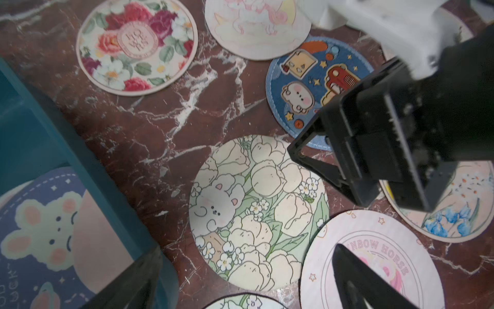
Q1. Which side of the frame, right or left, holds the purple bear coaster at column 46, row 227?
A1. left

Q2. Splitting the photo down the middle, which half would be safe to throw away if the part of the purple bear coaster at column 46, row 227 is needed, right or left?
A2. right

